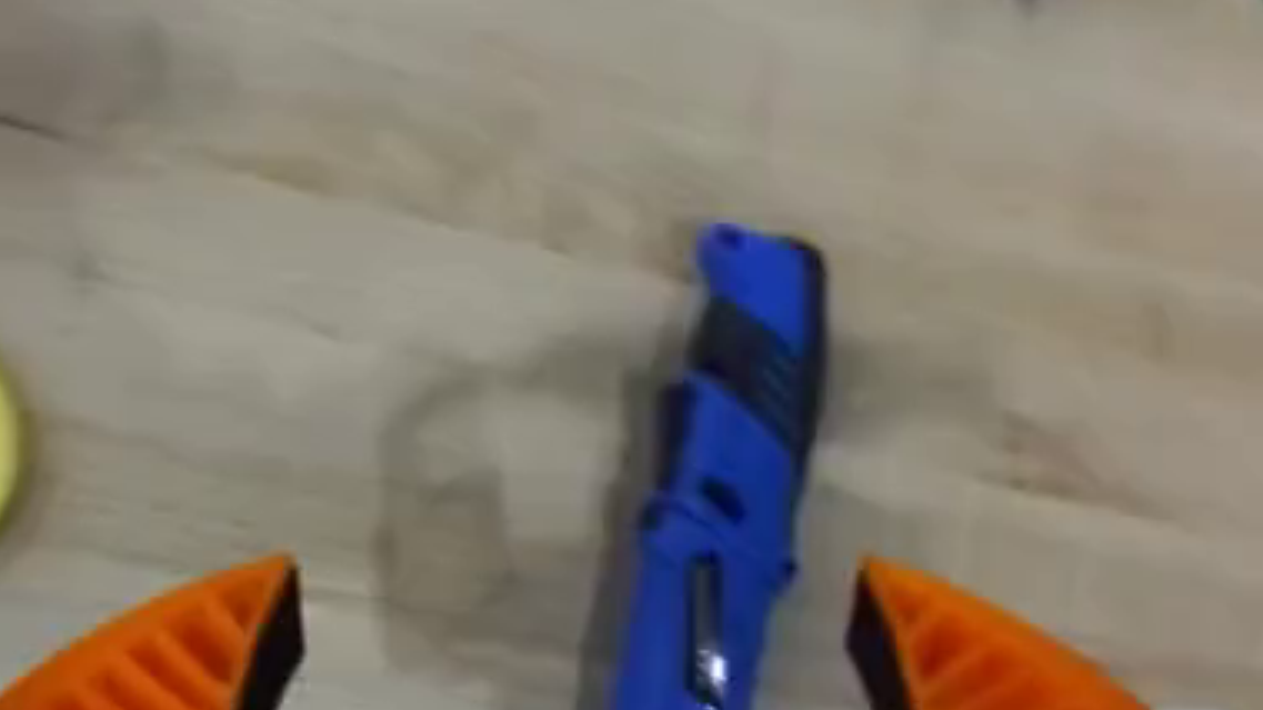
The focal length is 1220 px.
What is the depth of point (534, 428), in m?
0.424
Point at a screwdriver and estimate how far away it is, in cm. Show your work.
Pixel: (721, 531)
Opposite edges: (639, 555), (787, 579)
Size in the image = √((787 − 639)² + (579 − 555)²) = 150 px
True size ≈ 4.9 cm
Depth = focal length × true size ÷ size in the image = 1220 × 4.9 ÷ 150 = 39.9 cm
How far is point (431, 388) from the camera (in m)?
0.420
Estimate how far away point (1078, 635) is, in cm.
44.2
